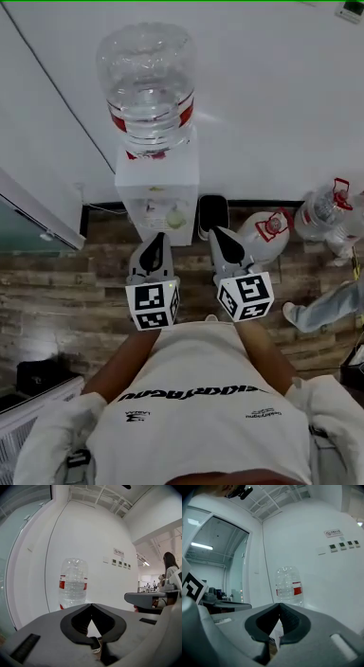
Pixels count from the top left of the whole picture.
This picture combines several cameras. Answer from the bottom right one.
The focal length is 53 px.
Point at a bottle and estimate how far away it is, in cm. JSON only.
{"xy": [288, 585], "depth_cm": 42.7}
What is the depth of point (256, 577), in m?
0.92
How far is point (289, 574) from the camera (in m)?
0.45
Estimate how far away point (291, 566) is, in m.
0.47
